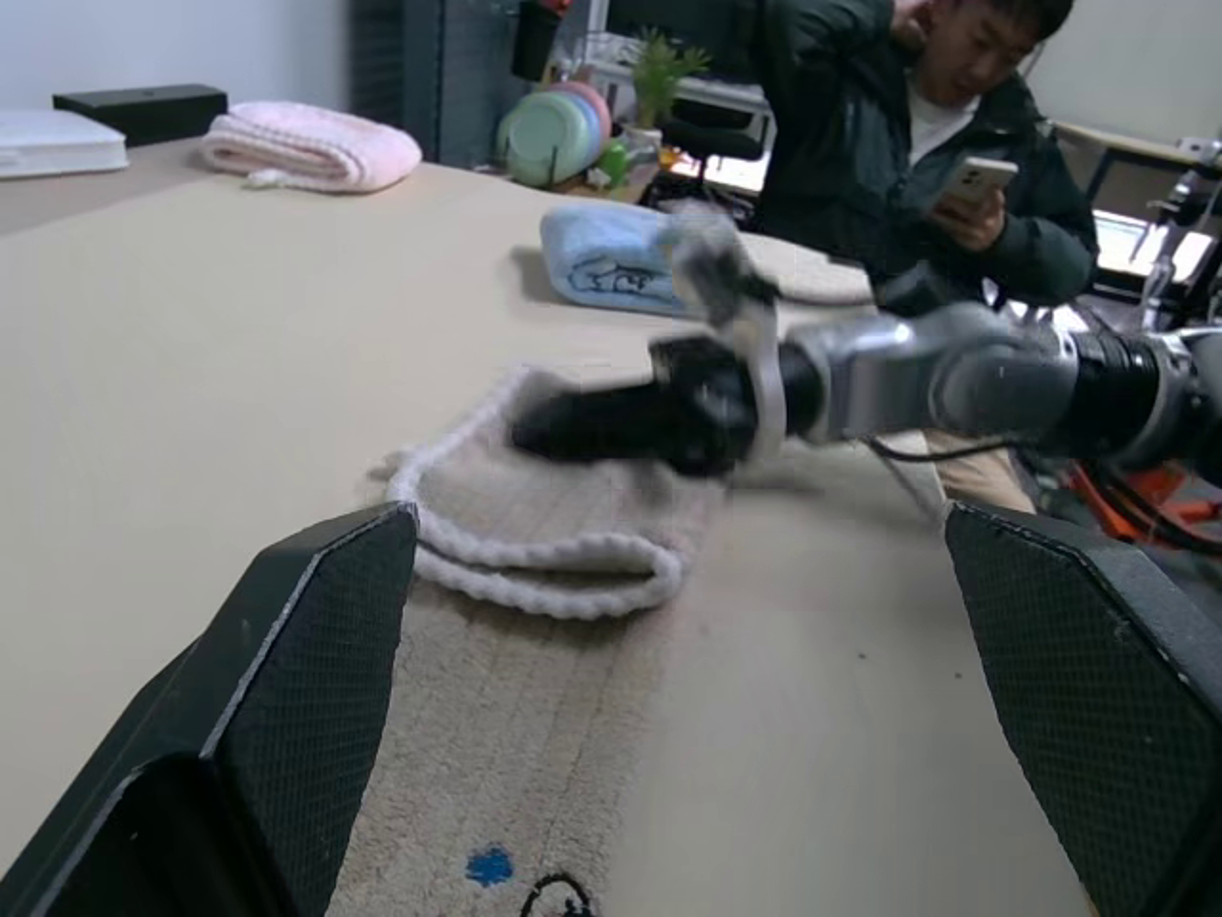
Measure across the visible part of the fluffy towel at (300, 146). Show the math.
Real size ≈ 19.1 cm
Edge pixels: (204, 138), (421, 157)
Apparent size = √((421 − 204)² + (157 − 138)²) = 218 px
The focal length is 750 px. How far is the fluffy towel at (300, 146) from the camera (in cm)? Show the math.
Depth = focal length × real size ÷ apparent size = 750 × 19.1 ÷ 218 = 65.7 cm
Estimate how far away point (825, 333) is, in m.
0.319
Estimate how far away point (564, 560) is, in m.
0.268
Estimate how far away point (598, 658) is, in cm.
24.8
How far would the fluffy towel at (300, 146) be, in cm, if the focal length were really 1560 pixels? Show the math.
Depth = focal length × real size ÷ apparent size = 1560 × 19.1 ÷ 218 = 136.7 cm
